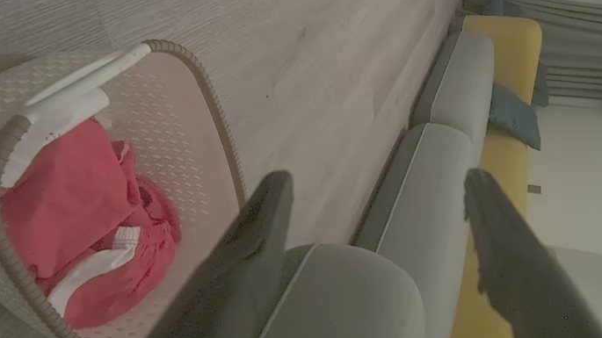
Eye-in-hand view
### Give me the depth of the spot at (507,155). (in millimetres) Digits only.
2696

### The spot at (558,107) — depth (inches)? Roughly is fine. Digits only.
147

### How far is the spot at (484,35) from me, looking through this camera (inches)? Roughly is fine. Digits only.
111

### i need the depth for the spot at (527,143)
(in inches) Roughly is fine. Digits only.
111

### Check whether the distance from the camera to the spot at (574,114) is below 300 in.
yes

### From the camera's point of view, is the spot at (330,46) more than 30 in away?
yes

